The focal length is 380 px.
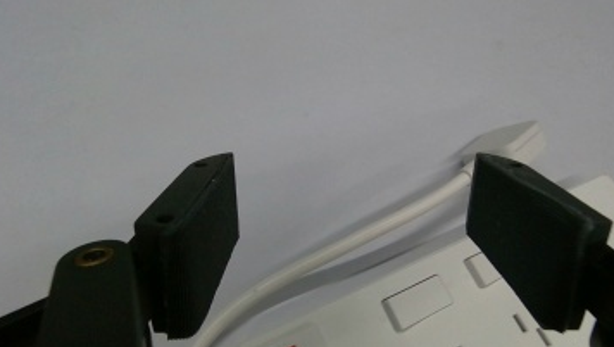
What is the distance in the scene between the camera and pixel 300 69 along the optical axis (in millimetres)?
246

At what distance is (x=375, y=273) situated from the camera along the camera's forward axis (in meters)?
0.187

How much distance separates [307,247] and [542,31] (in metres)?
0.254

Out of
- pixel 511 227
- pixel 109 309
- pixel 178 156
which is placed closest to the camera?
pixel 109 309

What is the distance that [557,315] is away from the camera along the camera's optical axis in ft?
0.247

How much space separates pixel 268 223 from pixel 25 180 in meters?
0.124

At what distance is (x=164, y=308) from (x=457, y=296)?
129 mm

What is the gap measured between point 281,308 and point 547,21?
0.298 metres

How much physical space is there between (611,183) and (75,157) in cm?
29.0

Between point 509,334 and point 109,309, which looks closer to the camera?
point 109,309

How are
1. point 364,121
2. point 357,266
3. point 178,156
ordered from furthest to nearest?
point 364,121 → point 178,156 → point 357,266

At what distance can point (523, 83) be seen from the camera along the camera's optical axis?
25.6 cm

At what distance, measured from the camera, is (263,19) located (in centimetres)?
26.3

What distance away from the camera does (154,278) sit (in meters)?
0.075

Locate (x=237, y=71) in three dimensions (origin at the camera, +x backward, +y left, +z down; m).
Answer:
(-0.240, 0.044, -0.064)

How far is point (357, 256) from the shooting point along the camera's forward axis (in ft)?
0.629

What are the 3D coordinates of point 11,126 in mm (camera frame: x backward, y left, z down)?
(-210, 159, -25)

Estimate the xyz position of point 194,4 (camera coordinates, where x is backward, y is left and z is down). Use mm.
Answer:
(-264, 78, -117)

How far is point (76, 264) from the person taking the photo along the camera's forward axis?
7.1 cm

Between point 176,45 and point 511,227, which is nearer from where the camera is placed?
point 511,227

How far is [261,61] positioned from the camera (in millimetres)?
246

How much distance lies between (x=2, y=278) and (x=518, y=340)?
228 millimetres

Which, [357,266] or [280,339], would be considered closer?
[280,339]
